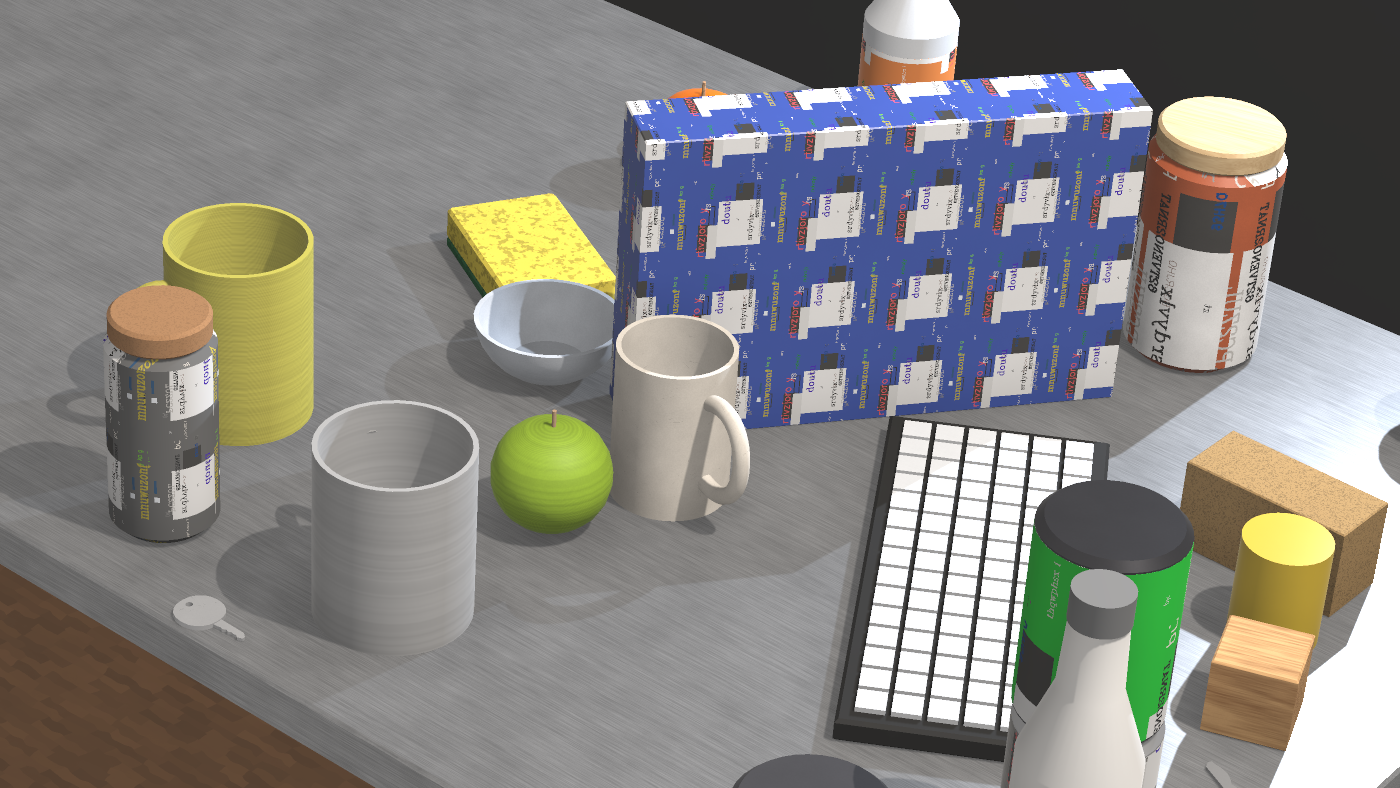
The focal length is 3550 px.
From the lens, the cube at pixel (1257, 682) is about 184cm away.
Of the surface at (1180, 668) and the surface at (676, 36), the shallower in depth is the surface at (1180, 668).
The distance of the sponge at pixel (524, 244) from the box at pixel (891, 239) is about 27cm.
The real-world distance between the cube at pixel (1257, 682) and the surface at (1180, 668) is approximately 8cm.
Of the surface at (745, 703) and the sponge at pixel (524, 244), the camera is farther from the sponge at pixel (524, 244).
